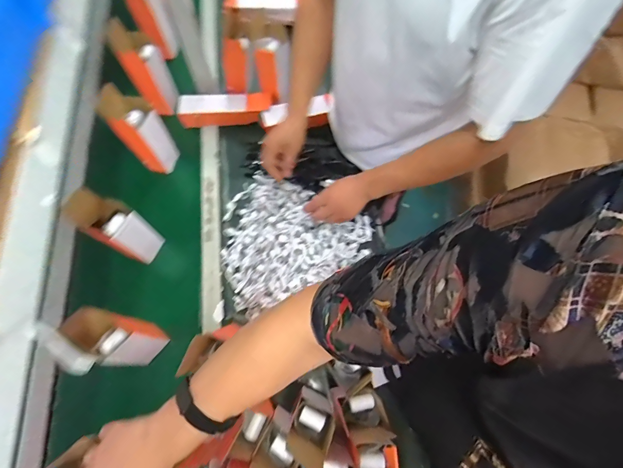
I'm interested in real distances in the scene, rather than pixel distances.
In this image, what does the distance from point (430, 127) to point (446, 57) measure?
0.483 ft

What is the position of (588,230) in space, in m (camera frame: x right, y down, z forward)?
(0.138, -0.002, 0.158)

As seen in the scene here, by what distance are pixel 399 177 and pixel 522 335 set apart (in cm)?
48.4

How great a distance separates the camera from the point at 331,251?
0.721 meters

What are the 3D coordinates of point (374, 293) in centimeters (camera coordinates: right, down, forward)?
(5.2, 5.0, 26.6)

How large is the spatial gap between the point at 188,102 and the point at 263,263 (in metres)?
0.499

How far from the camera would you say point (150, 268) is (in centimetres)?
84.2

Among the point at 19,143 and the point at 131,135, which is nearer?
the point at 19,143

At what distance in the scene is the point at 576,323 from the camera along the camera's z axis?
0.163 metres

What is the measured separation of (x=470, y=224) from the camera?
0.210m

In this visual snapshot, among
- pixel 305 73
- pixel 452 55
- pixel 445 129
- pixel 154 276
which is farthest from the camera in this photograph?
pixel 154 276

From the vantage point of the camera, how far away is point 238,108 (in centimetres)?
86.6

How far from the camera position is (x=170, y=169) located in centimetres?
83.9

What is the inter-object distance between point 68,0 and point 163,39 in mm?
700

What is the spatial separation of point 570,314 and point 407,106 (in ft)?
1.623

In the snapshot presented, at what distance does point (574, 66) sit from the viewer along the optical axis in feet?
1.414

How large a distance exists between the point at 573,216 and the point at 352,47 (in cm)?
50.5

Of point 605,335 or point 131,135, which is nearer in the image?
point 605,335

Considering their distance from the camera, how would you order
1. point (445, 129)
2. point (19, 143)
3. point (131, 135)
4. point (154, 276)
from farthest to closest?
point (154, 276)
point (131, 135)
point (445, 129)
point (19, 143)

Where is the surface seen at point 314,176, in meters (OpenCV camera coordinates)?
(0.009, -0.154, 0.845)

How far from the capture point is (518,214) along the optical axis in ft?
0.611

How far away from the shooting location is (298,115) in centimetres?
68.8
